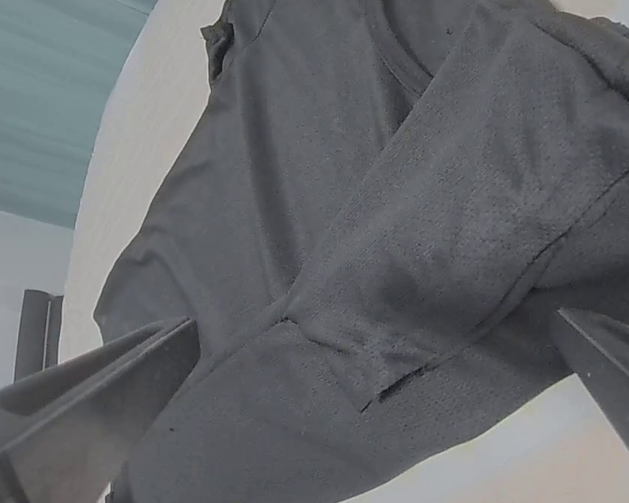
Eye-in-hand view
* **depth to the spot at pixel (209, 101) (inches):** 15
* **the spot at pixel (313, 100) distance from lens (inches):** 9
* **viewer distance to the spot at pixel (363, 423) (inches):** 6
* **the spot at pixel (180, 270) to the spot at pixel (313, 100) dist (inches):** 8
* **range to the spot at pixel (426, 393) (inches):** 5
